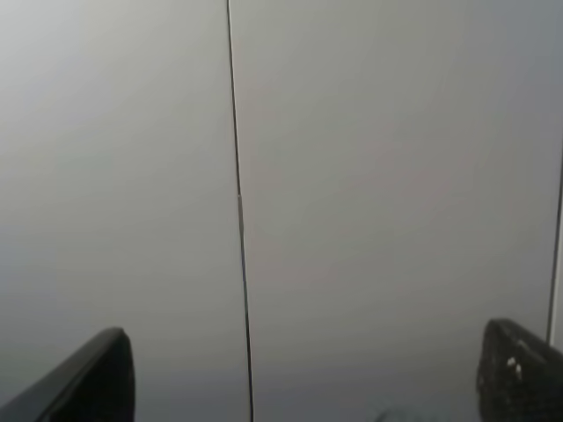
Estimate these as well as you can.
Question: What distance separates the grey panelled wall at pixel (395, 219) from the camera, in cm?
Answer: 66.0 cm

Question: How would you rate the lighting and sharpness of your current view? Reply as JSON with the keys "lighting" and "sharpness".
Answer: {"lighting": "dim and uneven", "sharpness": "soft, with the dark shapes at the lower edges blurry"}

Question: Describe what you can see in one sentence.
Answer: A plain grey surface divided by thin, dark, near-vertical seams fills the view, with blurry dark gripper fingers at the lower left and lower right corners and a small grey blurred shape at the bottom edge.

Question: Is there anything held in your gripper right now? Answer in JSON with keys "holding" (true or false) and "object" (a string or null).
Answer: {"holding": false, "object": null}

